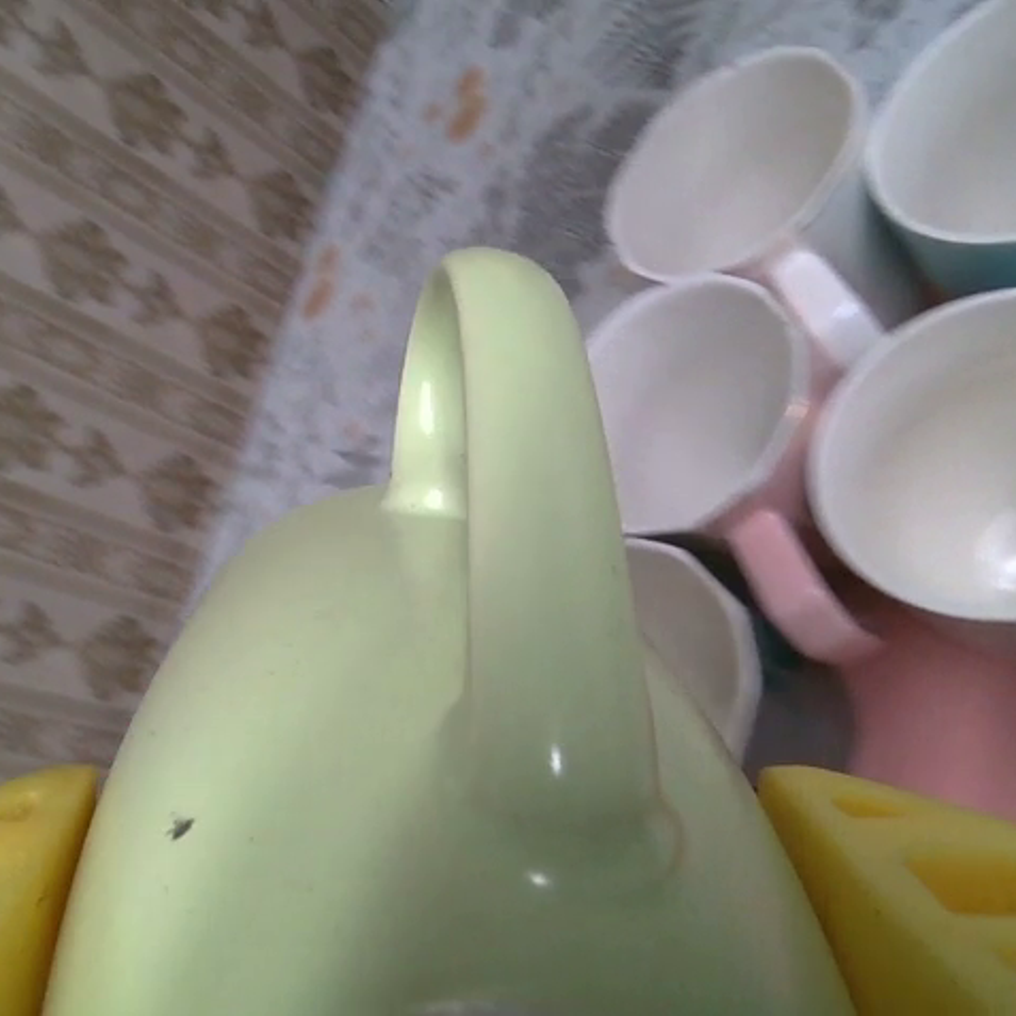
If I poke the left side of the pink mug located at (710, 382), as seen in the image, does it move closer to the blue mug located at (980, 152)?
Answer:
yes
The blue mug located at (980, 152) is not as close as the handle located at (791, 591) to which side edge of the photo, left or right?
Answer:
left
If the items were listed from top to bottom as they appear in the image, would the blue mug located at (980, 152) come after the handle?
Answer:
no
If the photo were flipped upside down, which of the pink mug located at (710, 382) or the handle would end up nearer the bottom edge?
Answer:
the pink mug
